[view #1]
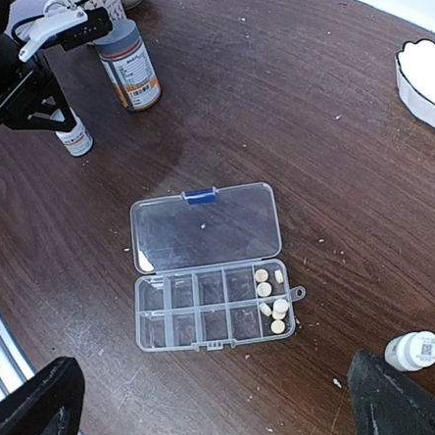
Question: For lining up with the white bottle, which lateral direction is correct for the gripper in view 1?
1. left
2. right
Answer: 2.

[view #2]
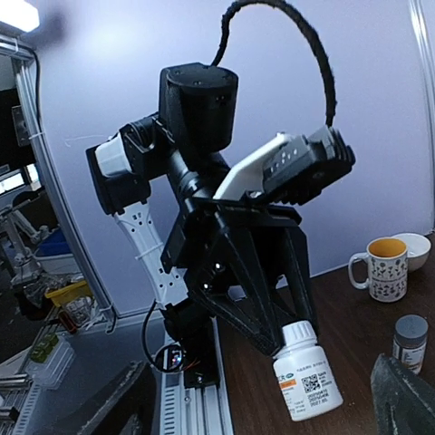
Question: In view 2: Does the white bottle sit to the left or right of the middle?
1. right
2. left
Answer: 1.

